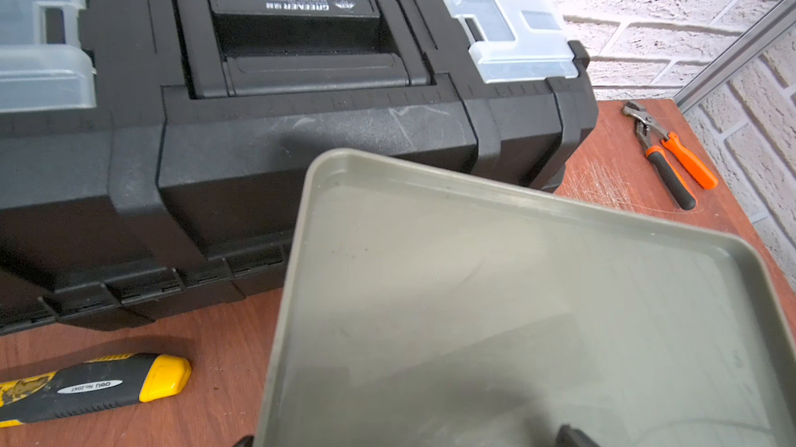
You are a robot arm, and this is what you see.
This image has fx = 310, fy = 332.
one word, left or right: which side of the black toolbox near 266,130 is the yellow-black utility knife near 77,389 on in the picture? Left
Measured from the camera, is the black toolbox near 266,130 farther or closer than the yellow-black utility knife near 77,389? Closer
Judging by the image, which way, down or up, should the black toolbox near 266,130 go to reach the yellow-black utility knife near 77,389? Down
